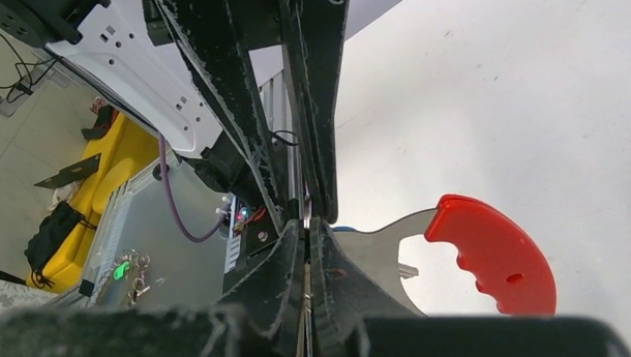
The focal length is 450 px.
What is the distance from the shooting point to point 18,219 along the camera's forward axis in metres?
2.667

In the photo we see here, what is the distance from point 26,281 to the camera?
2.572m

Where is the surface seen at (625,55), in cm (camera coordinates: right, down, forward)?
(29.0, -11.5, 41.5)

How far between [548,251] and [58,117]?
11.522 feet

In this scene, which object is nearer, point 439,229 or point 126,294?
point 439,229

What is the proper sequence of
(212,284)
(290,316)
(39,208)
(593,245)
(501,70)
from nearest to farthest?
(290,316), (593,245), (501,70), (212,284), (39,208)

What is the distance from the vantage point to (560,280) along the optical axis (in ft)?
1.126

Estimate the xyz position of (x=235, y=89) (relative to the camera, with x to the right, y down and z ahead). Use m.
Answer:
(-0.024, -0.027, 0.133)

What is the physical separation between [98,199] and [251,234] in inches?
91.49

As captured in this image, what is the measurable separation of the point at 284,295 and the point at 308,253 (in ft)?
0.095

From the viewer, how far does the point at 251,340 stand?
0.039 metres

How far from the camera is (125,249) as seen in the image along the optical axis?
873 mm

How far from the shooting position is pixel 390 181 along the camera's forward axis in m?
0.518

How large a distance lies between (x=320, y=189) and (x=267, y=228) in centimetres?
46.4

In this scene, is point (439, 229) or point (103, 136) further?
point (103, 136)

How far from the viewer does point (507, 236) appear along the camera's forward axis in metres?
0.170

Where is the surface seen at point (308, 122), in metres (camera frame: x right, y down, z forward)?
(-0.002, -0.018, 0.140)

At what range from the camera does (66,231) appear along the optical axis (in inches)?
97.50

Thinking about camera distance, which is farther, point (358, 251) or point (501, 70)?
point (501, 70)

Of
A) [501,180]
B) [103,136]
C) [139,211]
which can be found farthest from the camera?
[103,136]

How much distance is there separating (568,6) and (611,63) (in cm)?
11.2

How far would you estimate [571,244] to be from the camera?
353mm

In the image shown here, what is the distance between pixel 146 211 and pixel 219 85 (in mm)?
844
